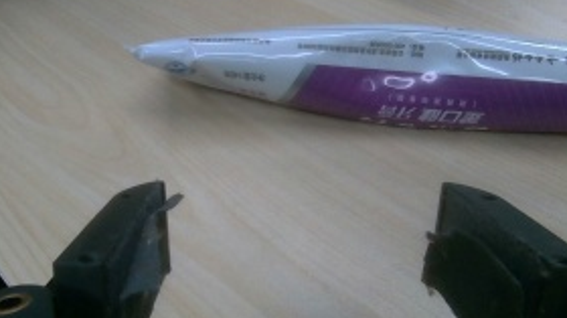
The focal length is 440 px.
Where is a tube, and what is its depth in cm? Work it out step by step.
Position in the image: (440, 80)
Endpoints: (407, 127), (413, 28)
Span in pixels = √((413 − 407)² + (127 − 28)²) = 99 px
True span ≈ 3.7 cm
Depth = focal length × true span ÷ span in pixels = 440 × 3.7 ÷ 99 = 16.4 cm
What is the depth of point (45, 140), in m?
0.200
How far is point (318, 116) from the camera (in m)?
0.187
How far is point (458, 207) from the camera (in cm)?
9.0
